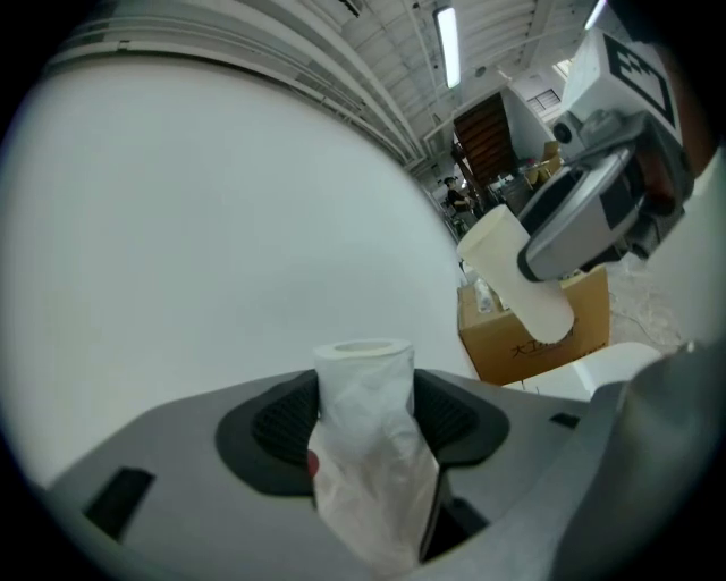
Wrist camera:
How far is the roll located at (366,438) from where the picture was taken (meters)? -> ~0.063 m.
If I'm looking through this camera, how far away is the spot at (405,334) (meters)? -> ~0.441 m.
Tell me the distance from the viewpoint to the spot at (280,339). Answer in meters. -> ~0.216 m.
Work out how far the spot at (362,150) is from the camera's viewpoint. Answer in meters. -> ~1.108 m.
